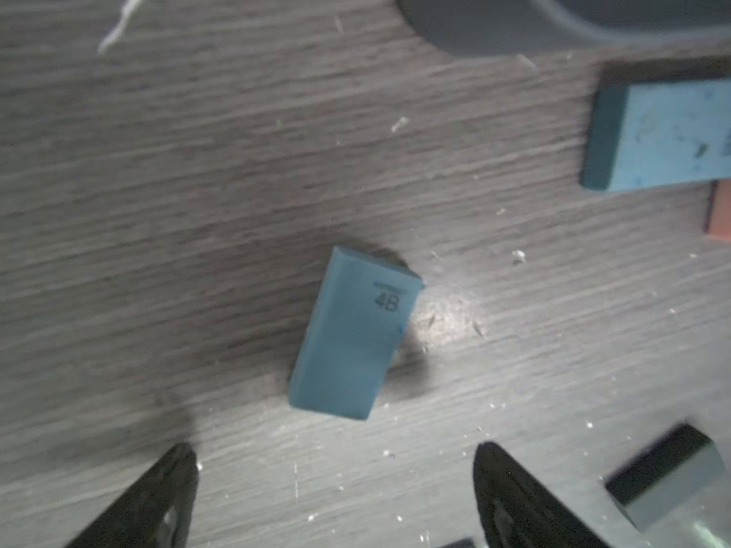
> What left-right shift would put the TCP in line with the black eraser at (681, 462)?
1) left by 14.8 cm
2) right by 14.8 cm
2
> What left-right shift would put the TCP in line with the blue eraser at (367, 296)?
right by 1.0 cm
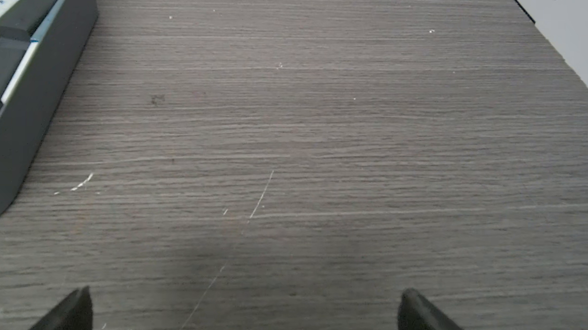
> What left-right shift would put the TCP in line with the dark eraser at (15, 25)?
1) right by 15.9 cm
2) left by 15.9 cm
2
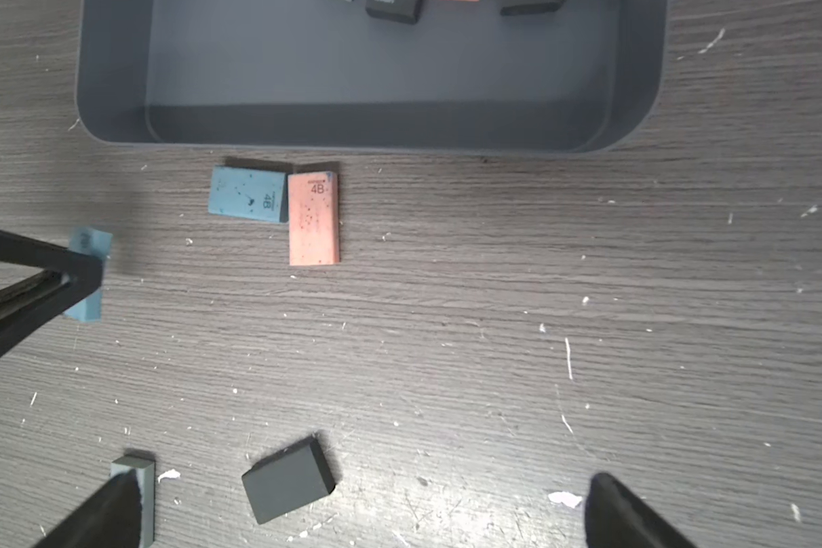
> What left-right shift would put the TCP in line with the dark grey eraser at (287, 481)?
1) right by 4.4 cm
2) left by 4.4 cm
2
